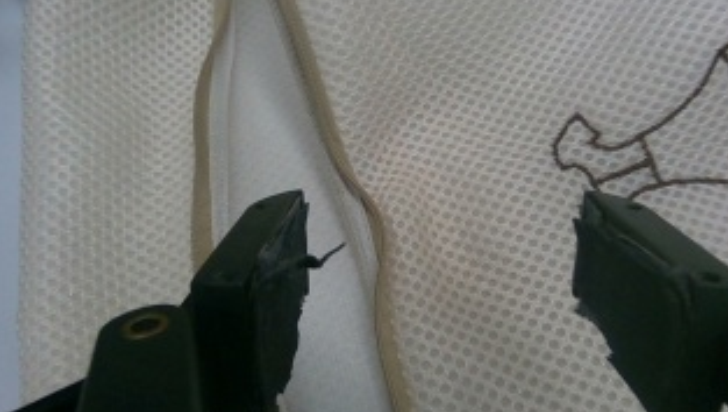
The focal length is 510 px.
Q1. Where in the image can you see the small brown outline drawing?
A1. [680, 136]

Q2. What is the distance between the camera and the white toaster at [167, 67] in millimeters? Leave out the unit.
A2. not visible

Q3. Tell me: the surface at [275, 75] or the surface at [280, 375], which is nearer the camera?
A3. surface at [280, 375]

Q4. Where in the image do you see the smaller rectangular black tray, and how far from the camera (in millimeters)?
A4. no smaller rectangular black tray in view

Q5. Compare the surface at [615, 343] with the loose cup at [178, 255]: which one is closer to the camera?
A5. no loose cup visible

